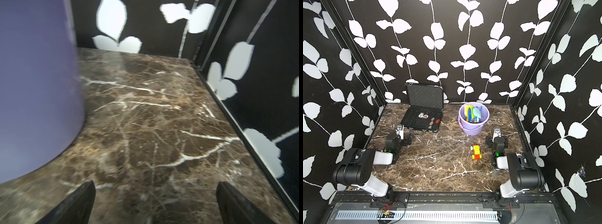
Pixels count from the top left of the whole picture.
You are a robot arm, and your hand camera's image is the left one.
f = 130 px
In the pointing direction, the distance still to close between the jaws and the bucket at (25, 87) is 2.7 cm.
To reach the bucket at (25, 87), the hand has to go left.
